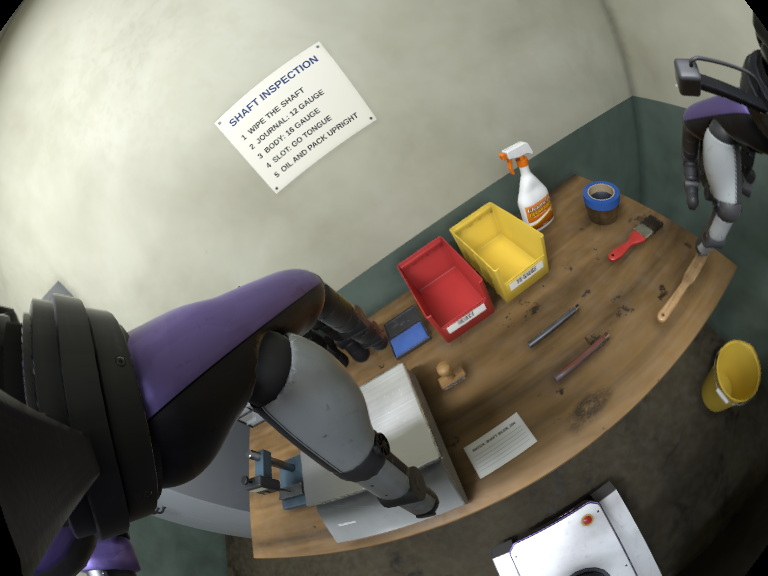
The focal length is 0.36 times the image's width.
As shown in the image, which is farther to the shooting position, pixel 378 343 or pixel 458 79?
pixel 458 79

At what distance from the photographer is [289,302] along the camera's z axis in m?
0.151

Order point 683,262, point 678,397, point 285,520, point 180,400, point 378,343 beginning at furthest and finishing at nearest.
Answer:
point 678,397, point 285,520, point 683,262, point 378,343, point 180,400

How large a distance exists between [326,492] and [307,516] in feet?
0.654

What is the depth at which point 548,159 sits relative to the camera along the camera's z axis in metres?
0.728

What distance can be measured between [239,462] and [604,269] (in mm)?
1385

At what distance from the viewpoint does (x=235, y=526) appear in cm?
90.3

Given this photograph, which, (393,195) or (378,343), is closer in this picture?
(378,343)

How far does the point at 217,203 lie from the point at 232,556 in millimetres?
2676

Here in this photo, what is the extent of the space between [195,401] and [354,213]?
2.193 ft

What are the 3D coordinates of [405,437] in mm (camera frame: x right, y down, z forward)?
(39, 273, 457)

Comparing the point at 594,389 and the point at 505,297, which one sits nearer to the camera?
the point at 594,389

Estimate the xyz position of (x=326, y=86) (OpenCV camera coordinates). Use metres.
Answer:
(-0.129, -0.452, 0.501)

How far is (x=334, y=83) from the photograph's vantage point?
1.645ft

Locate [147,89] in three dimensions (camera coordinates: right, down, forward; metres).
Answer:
(-0.559, -0.469, 0.363)

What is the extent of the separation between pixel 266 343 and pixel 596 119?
1174 mm

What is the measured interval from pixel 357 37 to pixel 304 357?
2.231 ft

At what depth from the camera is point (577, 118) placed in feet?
2.155

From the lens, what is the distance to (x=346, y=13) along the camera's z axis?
1.325 ft

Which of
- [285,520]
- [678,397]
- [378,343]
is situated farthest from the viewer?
[678,397]

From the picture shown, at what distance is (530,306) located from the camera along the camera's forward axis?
1.965ft

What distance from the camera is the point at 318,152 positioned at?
58.7 centimetres

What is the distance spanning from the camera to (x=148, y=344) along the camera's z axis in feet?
0.227
